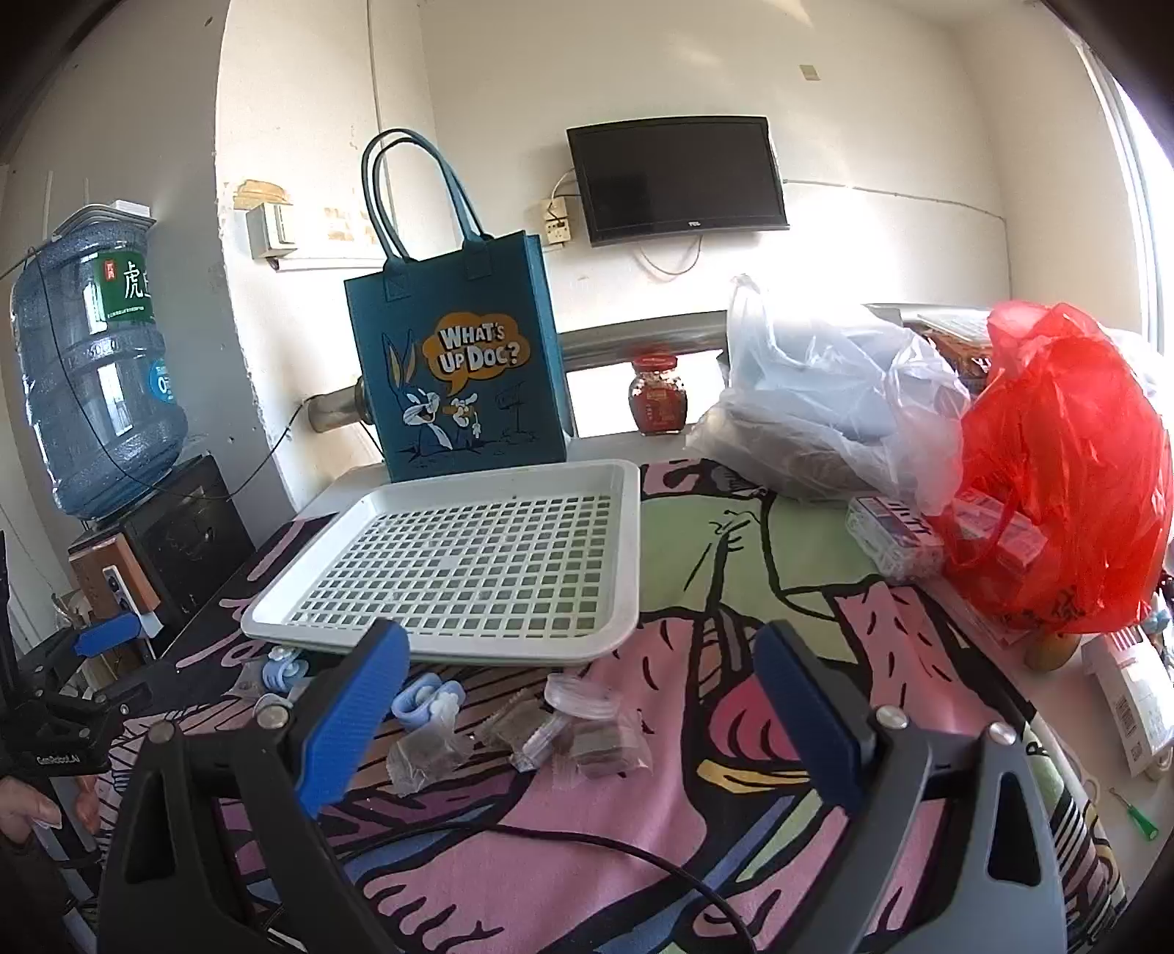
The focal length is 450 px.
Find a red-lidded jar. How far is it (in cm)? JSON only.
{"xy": [657, 397], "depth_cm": 57.0}
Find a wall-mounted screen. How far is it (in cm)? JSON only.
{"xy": [676, 180], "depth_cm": 125.6}
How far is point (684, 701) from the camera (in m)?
0.220
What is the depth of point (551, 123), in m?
1.223
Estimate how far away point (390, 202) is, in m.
0.919
